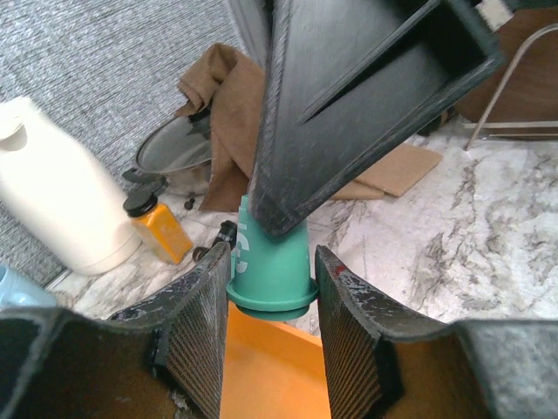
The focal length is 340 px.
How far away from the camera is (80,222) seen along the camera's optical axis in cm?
46.8

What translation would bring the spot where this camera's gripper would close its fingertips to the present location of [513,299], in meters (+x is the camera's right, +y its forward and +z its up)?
(0.217, 0.153, -0.062)

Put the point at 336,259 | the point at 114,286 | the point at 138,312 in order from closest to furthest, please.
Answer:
the point at 138,312 < the point at 336,259 < the point at 114,286

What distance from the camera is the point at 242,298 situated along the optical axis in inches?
4.87

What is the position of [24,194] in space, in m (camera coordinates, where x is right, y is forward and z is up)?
(-0.322, 0.429, 0.021)

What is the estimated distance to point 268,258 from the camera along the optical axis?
0.120 meters

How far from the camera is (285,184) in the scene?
10.7 centimetres

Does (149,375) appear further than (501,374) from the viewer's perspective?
Yes

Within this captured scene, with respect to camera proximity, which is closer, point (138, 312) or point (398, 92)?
point (138, 312)

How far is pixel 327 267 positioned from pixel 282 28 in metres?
0.074

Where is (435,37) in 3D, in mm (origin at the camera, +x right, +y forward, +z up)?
(45, 97, 49)

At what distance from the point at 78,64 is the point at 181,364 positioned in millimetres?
654

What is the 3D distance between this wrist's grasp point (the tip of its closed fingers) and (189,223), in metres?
0.420

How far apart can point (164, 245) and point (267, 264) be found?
1.207 ft

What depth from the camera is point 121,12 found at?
0.606 metres

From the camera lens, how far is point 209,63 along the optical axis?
21.66 inches

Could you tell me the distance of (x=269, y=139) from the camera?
105 mm

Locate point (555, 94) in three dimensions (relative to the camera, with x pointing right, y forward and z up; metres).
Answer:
(0.324, 0.395, 0.135)

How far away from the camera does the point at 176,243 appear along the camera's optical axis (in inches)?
18.50

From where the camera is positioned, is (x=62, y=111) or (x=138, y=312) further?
(x=62, y=111)

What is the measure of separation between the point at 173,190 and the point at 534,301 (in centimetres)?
51.4

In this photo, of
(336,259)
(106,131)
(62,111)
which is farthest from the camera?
(106,131)

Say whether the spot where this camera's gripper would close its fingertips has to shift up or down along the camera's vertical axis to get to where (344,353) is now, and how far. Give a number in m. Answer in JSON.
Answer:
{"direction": "down", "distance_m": 0.017}

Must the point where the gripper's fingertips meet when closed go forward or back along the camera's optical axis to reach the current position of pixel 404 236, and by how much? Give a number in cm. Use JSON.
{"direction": "forward", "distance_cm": 24.6}

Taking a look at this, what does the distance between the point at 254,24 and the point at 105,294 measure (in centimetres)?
65.5

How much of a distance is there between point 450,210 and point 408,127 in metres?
0.342

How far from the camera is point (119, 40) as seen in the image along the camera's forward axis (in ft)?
2.008
